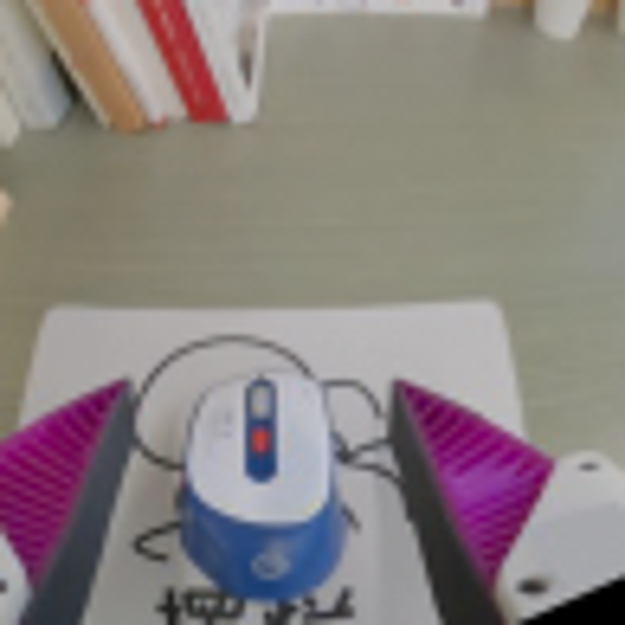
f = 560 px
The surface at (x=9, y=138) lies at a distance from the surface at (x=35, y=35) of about 0.09 m.
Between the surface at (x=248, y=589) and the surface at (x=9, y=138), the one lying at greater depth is the surface at (x=9, y=138).
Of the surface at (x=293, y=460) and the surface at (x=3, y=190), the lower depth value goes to the surface at (x=293, y=460).
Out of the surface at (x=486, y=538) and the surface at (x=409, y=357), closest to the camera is the surface at (x=486, y=538).
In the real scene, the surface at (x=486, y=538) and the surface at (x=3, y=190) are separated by 0.38 m, point to point.
